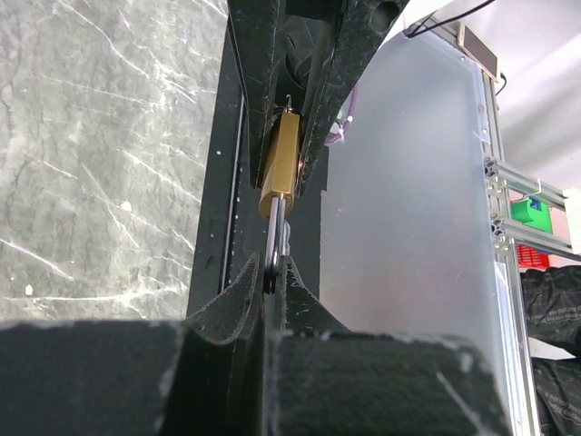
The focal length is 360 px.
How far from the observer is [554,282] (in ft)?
2.399

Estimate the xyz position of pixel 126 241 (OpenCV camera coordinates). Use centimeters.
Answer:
(-15.6, 2.0, 34.0)

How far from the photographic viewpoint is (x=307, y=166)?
0.139 meters

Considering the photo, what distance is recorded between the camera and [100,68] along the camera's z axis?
36.4 cm

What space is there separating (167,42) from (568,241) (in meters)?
0.865

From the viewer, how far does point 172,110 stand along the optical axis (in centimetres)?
39.4

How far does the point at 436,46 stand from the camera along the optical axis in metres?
0.706

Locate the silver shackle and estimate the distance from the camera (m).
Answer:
(273, 228), 0.122 m

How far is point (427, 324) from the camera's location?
1.696ft

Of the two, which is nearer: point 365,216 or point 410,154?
point 365,216

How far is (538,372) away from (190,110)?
0.808 m

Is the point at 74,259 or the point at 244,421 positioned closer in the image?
the point at 244,421

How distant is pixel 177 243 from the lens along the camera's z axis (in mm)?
364

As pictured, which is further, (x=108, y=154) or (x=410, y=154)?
(x=410, y=154)

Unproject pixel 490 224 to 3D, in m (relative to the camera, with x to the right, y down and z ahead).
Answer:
(0.377, 0.008, 0.661)

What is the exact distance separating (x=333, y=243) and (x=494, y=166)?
1.414 feet

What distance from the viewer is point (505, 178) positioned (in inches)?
27.36

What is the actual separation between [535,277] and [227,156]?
703mm
